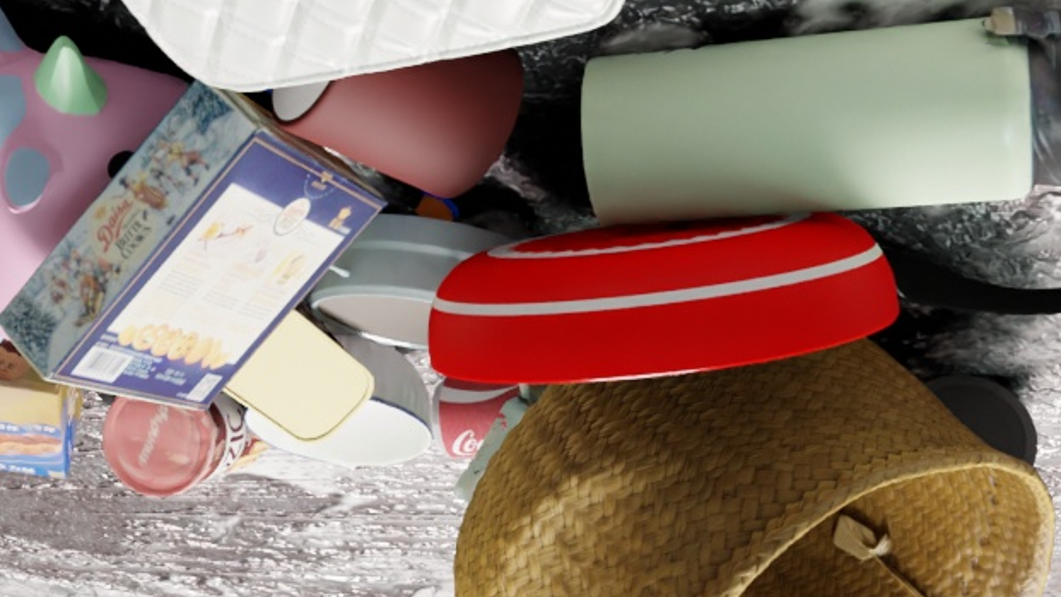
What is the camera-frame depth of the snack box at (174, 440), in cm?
99.2
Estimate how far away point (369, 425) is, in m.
0.95
